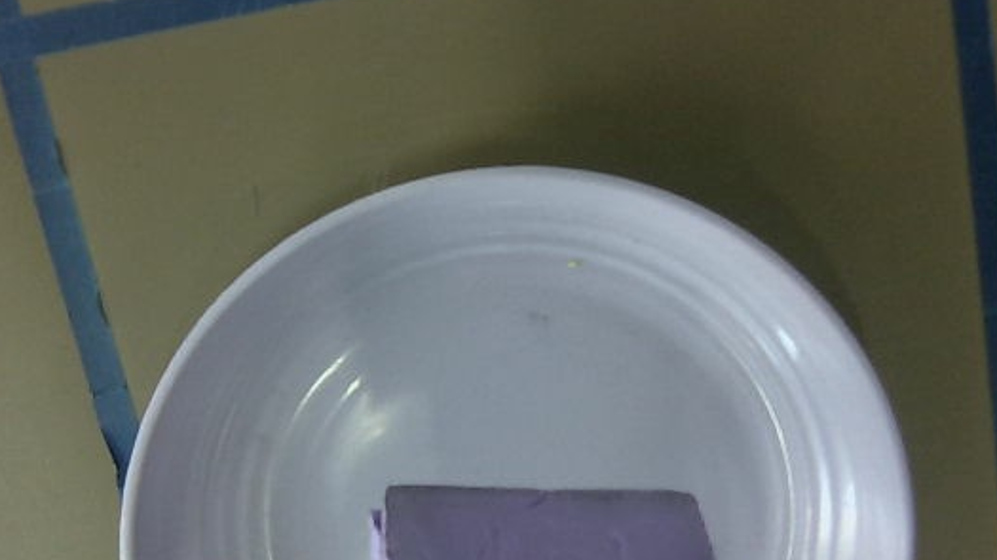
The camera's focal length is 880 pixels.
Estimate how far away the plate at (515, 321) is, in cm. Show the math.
True size: about 19.1 cm
Edge pixels: (128, 484), (894, 416)
Size in the image = sqrt((894 - 128)^2 + (484 - 416)^2) = 769 px
Distance from the camera = focal length * true size / size in the image = 880 * 19.1 / 769 = 21.9 cm
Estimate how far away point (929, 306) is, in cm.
24.0
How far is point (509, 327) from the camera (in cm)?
23.3
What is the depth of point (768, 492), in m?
0.243
